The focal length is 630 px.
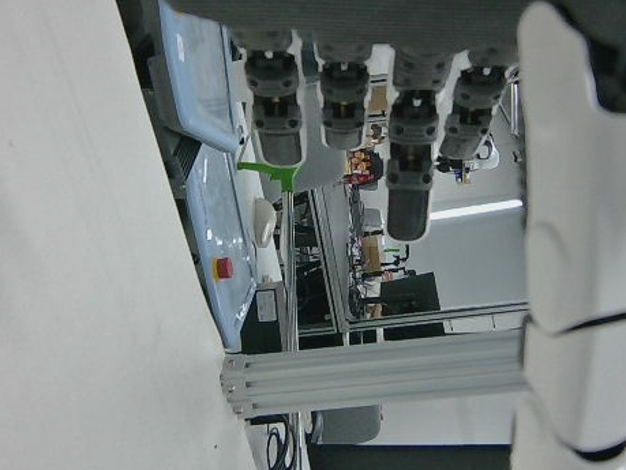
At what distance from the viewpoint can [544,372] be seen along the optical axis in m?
0.124

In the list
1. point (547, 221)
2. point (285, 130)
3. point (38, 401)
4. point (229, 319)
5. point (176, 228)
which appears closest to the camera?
point (547, 221)

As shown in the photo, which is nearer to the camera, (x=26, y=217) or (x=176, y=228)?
(x=26, y=217)

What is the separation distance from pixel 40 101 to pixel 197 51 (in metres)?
0.316

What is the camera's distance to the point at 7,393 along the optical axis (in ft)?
1.087

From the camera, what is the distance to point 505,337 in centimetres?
63.4

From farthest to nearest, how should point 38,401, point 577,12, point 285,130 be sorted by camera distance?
point 38,401, point 285,130, point 577,12

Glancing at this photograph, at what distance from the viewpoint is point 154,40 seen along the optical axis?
60.0 cm

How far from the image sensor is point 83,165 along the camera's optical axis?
0.429 meters

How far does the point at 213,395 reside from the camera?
2.120 feet

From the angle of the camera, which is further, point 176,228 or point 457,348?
point 457,348

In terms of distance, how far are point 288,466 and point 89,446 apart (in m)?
0.584

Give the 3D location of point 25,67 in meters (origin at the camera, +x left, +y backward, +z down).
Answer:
(0.166, -0.370, -0.097)

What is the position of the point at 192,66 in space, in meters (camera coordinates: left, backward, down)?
(0.123, -0.649, -0.174)

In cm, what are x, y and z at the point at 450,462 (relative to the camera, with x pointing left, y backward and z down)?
(-22.5, -103.6, 37.0)

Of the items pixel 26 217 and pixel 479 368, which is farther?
pixel 479 368

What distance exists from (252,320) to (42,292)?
2.374 feet

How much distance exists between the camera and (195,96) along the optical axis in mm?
640

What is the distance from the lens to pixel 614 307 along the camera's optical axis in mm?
104

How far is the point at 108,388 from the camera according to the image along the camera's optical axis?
43.4 centimetres

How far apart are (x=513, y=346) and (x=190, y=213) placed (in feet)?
1.380

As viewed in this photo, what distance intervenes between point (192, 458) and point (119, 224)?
0.232m

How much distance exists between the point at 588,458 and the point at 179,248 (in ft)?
1.594
